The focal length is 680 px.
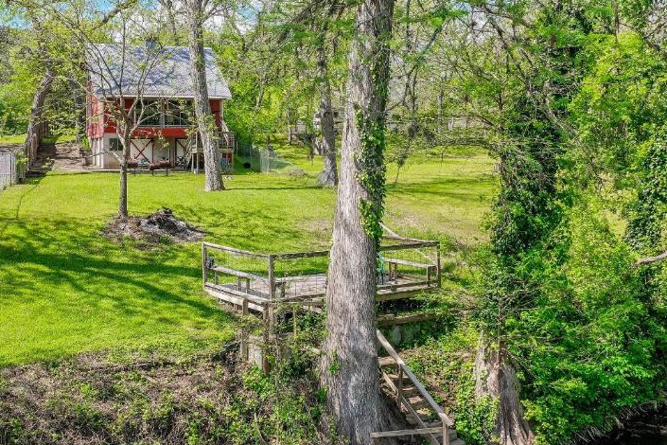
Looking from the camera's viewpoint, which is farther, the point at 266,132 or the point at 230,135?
the point at 230,135

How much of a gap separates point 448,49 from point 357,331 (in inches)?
199

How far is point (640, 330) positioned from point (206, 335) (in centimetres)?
955

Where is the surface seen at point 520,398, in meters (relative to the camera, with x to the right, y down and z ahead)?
(3.66, 3.43, 13.72)

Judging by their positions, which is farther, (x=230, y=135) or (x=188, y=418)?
(x=230, y=135)

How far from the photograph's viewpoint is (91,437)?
1052 cm

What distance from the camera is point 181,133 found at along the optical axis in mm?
37280

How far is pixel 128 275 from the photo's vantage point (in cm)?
1649

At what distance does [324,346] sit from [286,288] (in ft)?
7.31

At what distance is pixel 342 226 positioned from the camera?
11881 millimetres

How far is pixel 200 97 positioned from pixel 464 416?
17.7 meters

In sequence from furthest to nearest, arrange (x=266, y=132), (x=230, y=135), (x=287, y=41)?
(x=230, y=135)
(x=266, y=132)
(x=287, y=41)

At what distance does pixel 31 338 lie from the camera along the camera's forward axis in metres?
12.5

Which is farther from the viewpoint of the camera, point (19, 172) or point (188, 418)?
point (19, 172)

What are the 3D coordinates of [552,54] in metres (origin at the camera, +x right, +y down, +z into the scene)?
(4.02, -3.10, 12.54)

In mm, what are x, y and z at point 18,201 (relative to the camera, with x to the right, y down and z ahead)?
(-11209, -752, 23590)

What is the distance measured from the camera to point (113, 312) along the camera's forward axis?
14.1m

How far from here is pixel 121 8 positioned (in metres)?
20.0

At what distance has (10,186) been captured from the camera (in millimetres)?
27224

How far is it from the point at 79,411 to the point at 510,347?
7.86 m

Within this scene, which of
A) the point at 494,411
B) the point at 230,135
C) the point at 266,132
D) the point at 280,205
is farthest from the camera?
the point at 230,135

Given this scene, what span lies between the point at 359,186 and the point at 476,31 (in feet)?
10.3

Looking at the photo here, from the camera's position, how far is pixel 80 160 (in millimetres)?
39194
